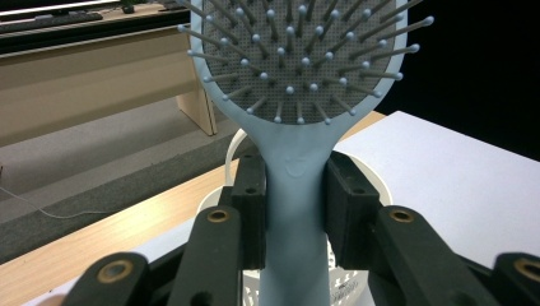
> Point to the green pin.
Not in frame
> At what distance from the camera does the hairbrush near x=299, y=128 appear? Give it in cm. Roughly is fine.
9
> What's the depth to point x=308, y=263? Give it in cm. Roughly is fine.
10
